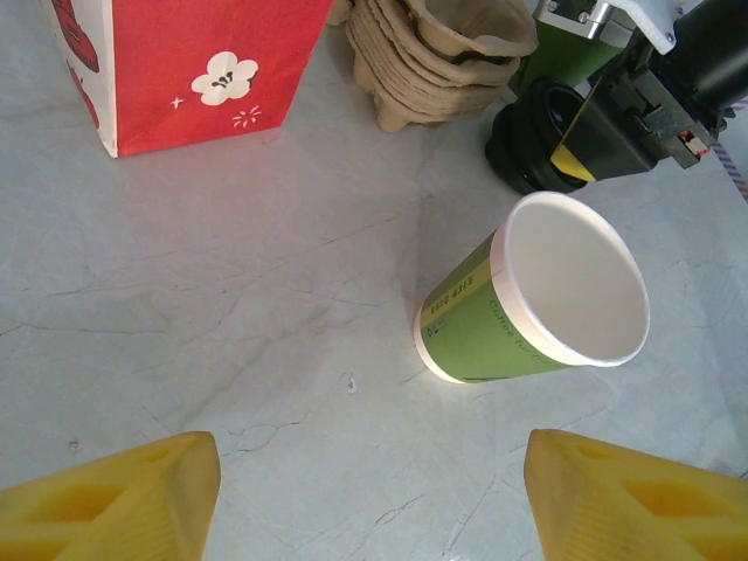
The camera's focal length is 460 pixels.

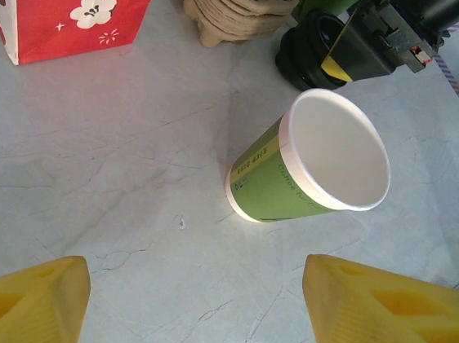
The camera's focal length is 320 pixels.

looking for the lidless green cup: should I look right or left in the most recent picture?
right
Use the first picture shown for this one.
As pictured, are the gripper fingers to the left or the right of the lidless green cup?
left
